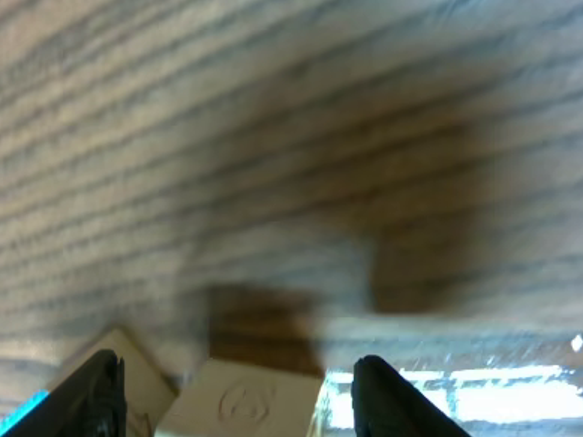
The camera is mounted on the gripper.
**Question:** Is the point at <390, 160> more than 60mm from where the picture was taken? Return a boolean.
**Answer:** true

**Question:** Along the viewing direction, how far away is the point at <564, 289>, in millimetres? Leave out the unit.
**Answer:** 105

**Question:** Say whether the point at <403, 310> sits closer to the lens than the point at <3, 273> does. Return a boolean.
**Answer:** true

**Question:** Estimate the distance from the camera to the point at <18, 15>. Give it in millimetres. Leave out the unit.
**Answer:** 114

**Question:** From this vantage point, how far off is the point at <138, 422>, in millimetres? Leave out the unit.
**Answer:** 118

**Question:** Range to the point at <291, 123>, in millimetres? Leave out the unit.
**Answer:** 107

